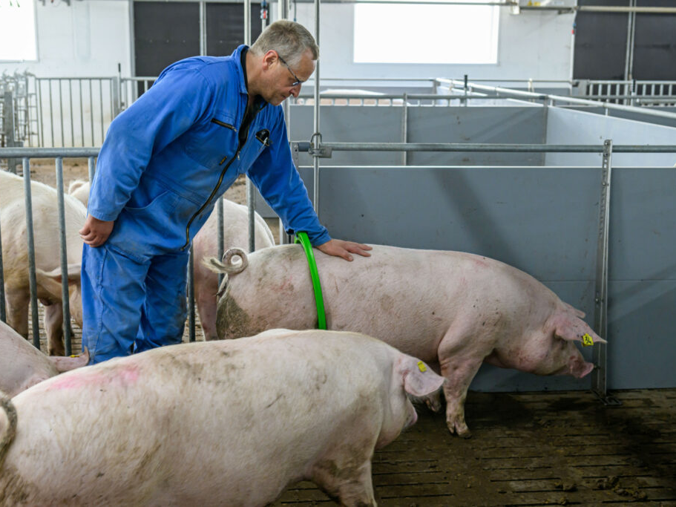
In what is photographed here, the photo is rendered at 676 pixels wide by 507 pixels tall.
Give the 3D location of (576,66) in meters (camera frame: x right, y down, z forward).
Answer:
(5.51, -4.31, 17.74)

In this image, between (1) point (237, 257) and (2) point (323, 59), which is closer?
(1) point (237, 257)

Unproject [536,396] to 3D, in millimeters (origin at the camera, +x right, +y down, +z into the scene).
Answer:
(1113, 797, 4306)

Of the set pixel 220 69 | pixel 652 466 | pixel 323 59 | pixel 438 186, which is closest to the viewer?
pixel 220 69

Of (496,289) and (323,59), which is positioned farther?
(323,59)

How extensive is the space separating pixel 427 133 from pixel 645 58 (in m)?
11.3

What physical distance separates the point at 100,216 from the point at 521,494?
2.05 meters

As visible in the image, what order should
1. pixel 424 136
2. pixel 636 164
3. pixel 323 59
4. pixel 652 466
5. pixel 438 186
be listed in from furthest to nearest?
pixel 323 59 > pixel 424 136 > pixel 636 164 > pixel 438 186 > pixel 652 466

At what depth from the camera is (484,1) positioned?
58.3 feet

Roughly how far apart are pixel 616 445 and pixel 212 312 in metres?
2.38

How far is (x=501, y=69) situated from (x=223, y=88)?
15.6 metres

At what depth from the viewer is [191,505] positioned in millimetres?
2315

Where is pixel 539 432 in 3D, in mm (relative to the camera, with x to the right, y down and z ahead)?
(1005, 890, 3831)

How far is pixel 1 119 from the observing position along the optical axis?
35.8ft

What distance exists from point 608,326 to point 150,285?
2574mm

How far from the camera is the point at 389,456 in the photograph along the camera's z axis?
353cm

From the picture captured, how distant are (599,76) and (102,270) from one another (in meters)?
16.9

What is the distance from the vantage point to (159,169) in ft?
9.78

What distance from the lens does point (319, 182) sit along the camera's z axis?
4.03 metres

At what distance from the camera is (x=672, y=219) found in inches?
169

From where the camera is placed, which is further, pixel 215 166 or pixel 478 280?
pixel 478 280

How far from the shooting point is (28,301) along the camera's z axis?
447cm

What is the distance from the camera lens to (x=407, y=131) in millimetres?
9035
